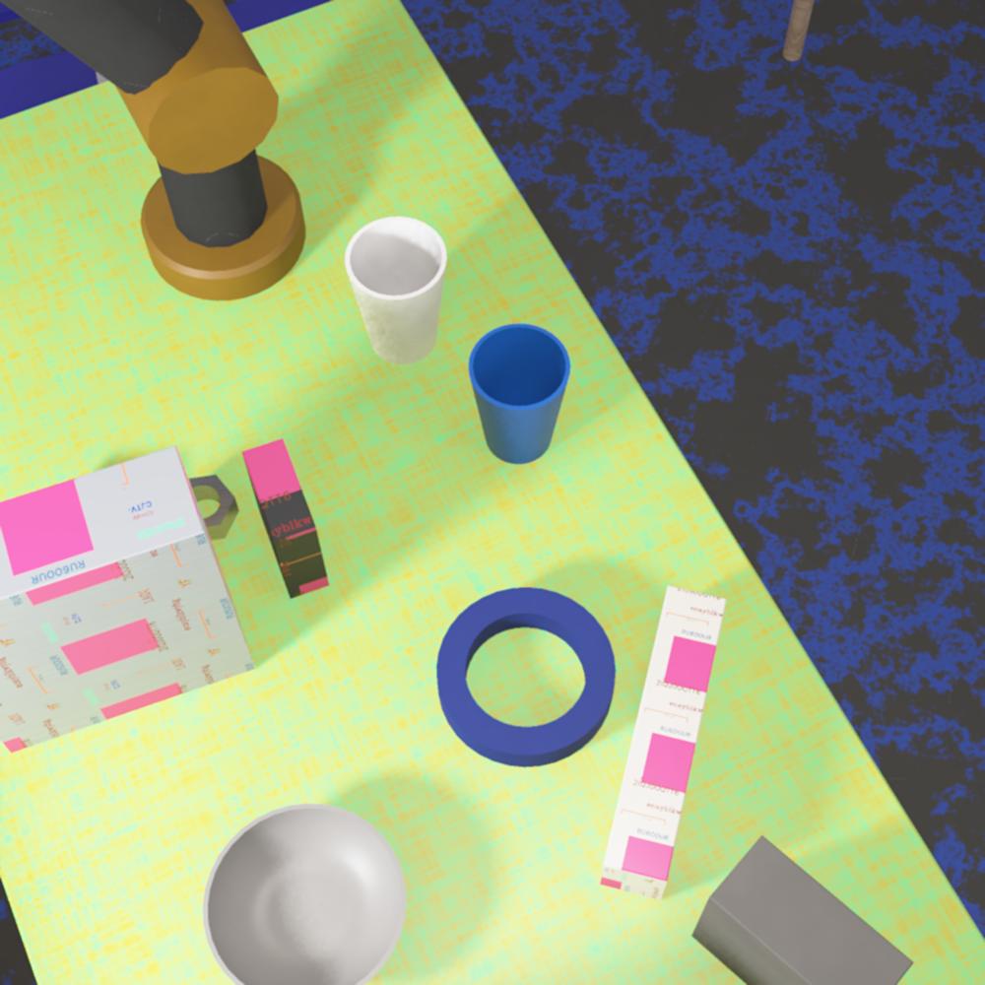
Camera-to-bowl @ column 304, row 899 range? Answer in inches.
37.7 inches
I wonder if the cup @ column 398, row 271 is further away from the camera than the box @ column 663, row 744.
yep
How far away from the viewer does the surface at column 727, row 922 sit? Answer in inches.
34.4 inches
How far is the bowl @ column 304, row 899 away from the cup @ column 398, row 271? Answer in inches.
17.0 inches
